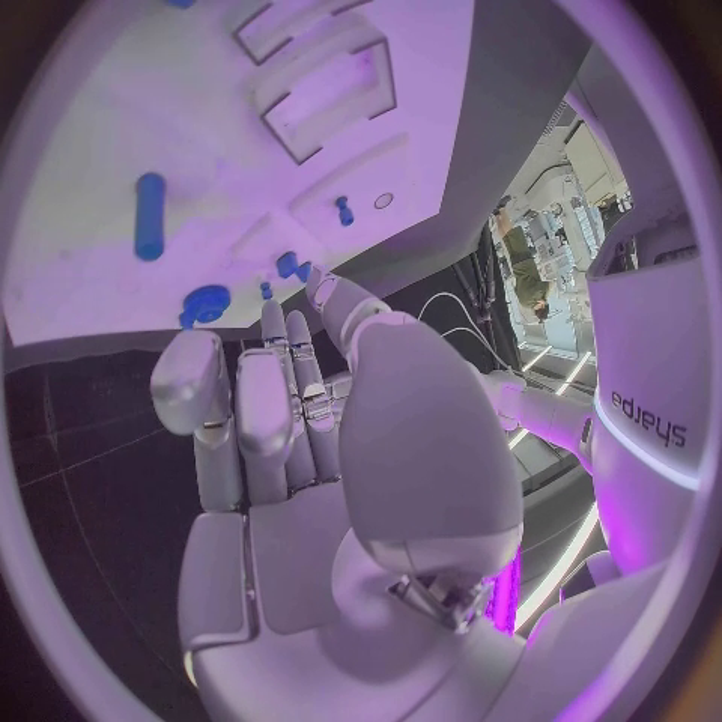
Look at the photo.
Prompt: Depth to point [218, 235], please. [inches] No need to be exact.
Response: 6 inches from the camera.

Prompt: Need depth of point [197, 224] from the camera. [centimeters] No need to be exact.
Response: Looks like 12 centimeters.

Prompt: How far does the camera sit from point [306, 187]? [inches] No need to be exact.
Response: I'd estimate 6 inches.

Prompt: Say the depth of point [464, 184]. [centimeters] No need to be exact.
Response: It's roughly 21 centimeters from the lens.

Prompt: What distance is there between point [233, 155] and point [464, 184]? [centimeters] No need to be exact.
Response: Looks like 27 centimeters.

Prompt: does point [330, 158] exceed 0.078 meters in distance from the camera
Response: yes

